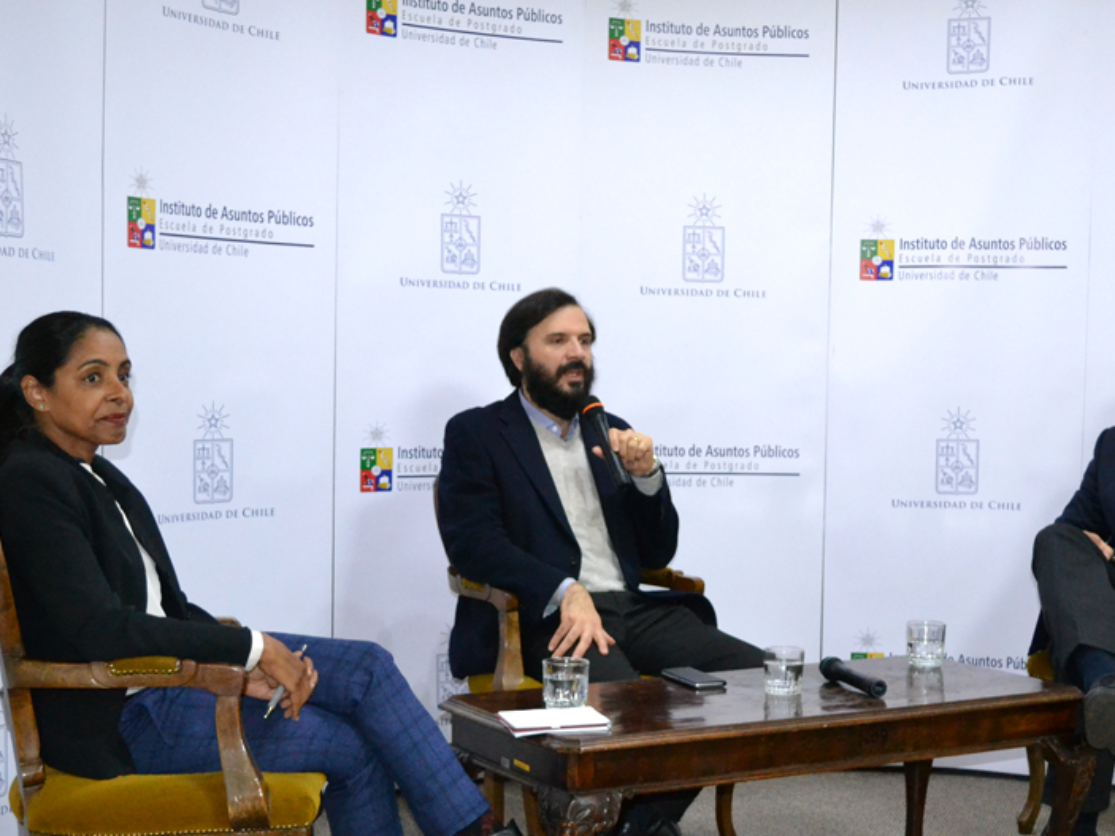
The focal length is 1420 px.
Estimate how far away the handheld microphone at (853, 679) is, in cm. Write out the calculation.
Edges: (819, 662), (884, 694)
True span parallel to the image plane ≈ 15.7 cm
Apparent span = sqrt((884 - 819)^2 + (694 - 662)^2) = 72 px
Depth = focal length * true span / apparent span = 1420 * 15.7 / 72 = 309.6 cm
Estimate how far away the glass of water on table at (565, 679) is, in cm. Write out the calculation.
Edges: (565, 656), (565, 707)
True span parallel to the image plane ≈ 10.0 cm
Apparent span = 707 - 656 = 51 px
Depth = focal length * true span / apparent span = 1420 * 10.0 / 51 = 278.4 cm
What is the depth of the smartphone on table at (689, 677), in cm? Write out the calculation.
Edges: (663, 669), (724, 689)
True span parallel to the image plane ≈ 14.3 cm
Apparent span = sqrt((724 - 663)^2 + (689 - 669)^2) = 64 px
Depth = focal length * true span / apparent span = 1420 * 14.3 / 64 = 317.3 cm
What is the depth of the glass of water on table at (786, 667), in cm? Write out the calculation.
Edges: (783, 645), (783, 696)
True span parallel to the image plane ≈ 10.7 cm
Apparent span = 696 - 645 = 51 px
Depth = focal length * true span / apparent span = 1420 * 10.7 / 51 = 297.9 cm
